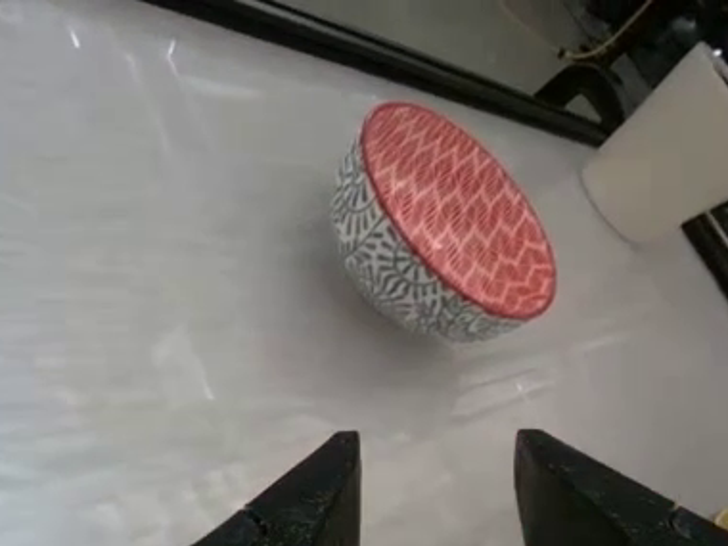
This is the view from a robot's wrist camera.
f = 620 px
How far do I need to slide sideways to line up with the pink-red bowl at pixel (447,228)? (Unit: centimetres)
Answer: 2.5 centimeters right
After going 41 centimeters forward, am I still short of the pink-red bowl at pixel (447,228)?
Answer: no
